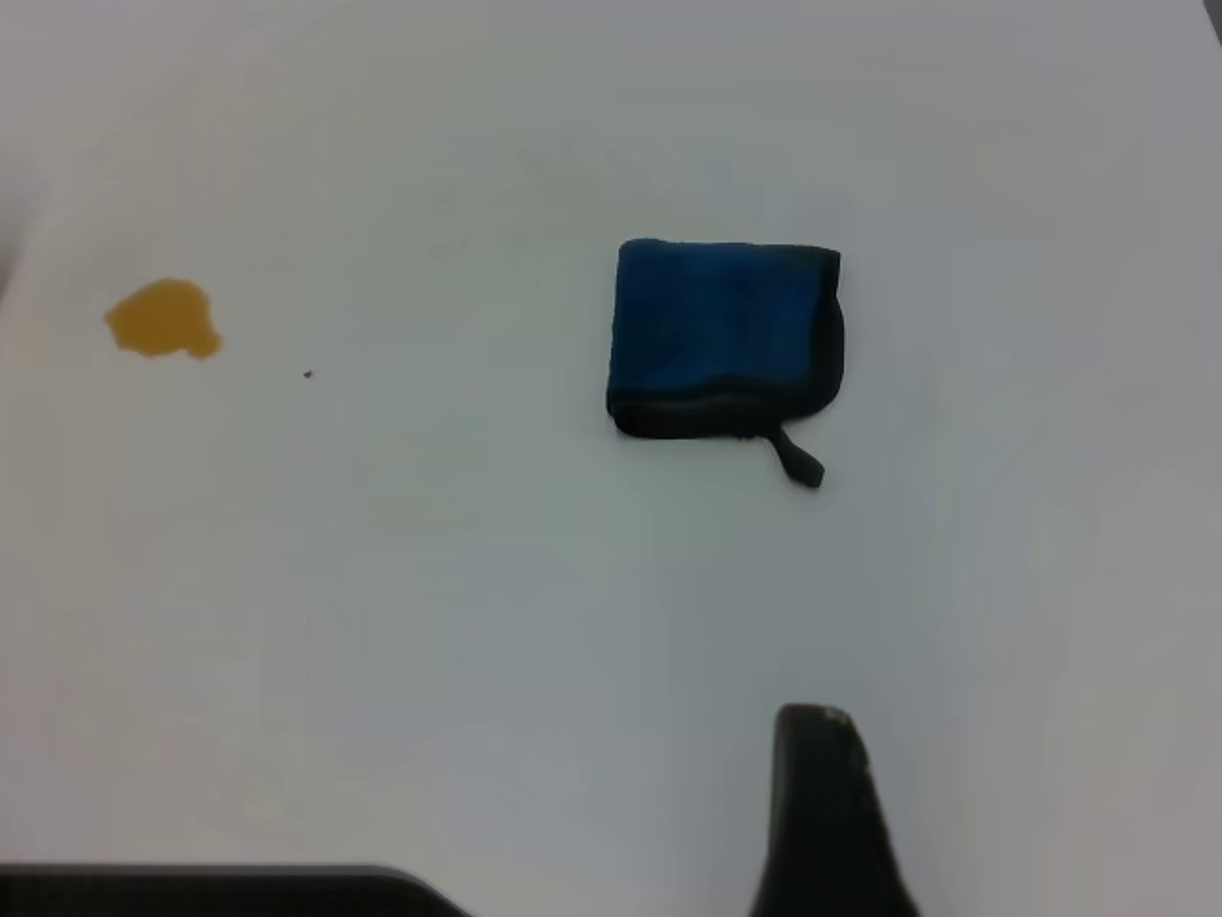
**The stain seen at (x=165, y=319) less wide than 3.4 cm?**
Nope

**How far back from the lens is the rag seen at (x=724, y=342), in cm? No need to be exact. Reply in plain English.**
Looking through the camera, the rag seen at (x=724, y=342) is about 56 cm away.

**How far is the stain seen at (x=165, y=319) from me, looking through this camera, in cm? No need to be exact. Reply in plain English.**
The stain seen at (x=165, y=319) lies at roughly 62 cm from the camera.

